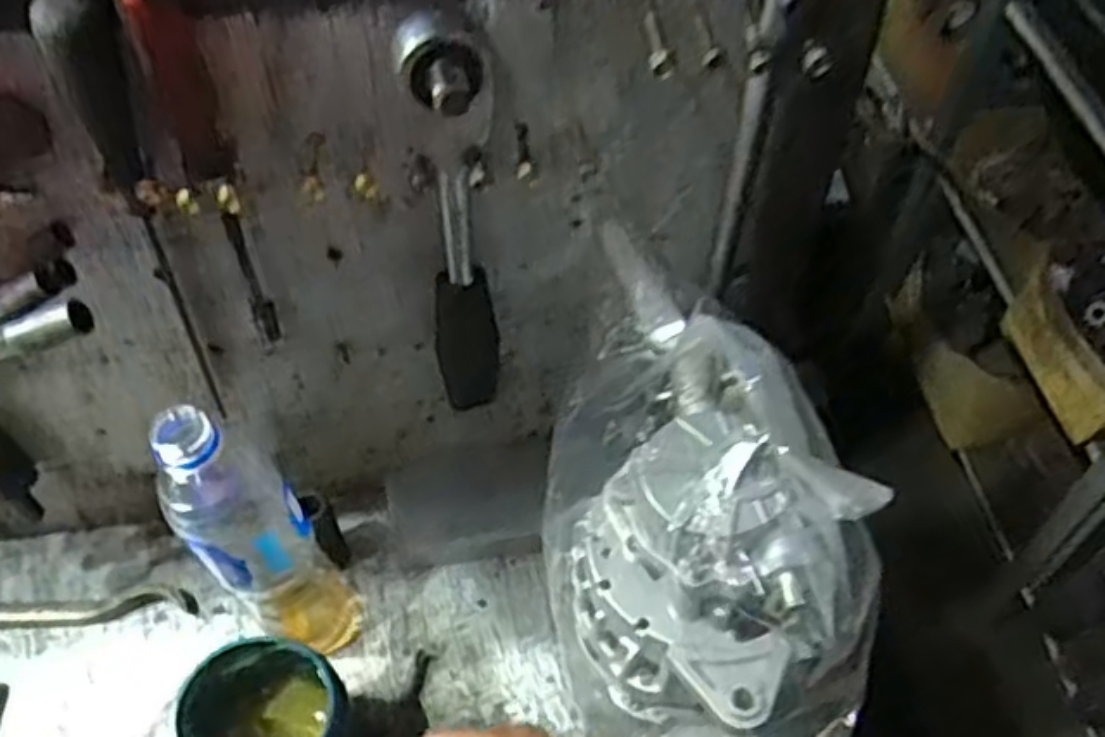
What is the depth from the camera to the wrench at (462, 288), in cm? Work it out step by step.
Edges: (437, 12), (489, 403)
Real size across the line of sight ~ 19.7 cm
Size in pixels = sqrt((489 - 437)**2 + (403 - 12)**2) = 394 px
Focal length ~ 990 px
Distance from the camera = focal length * real size / size in pixels = 990 * 19.7 / 394 = 49.5 cm
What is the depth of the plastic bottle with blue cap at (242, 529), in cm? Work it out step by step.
Edges: (152, 423), (355, 640)
Real size across the line of sight ~ 16.9 cm
Size in pixels = sqrt((355 - 152)**2 + (640 - 423)**2) = 297 px
Distance from the camera = focal length * real size / size in pixels = 990 * 16.9 / 297 = 56.3 cm
